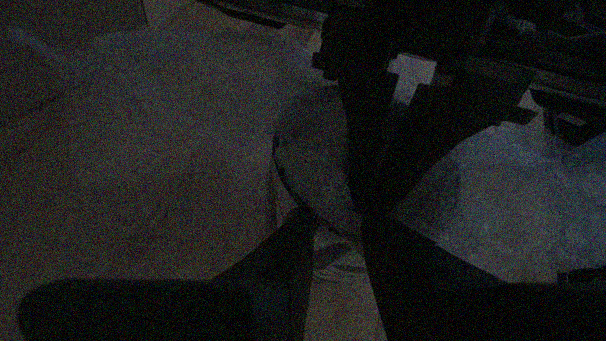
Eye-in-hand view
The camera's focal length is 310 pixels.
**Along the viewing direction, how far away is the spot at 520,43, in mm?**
approximately 109 mm

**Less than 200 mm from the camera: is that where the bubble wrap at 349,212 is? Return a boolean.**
true

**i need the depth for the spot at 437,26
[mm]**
approximately 106 mm

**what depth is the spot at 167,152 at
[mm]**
approximately 234 mm

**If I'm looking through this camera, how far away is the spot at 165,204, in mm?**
approximately 213 mm

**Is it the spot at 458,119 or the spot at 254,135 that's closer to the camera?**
the spot at 458,119

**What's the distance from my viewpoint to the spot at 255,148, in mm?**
approximately 254 mm

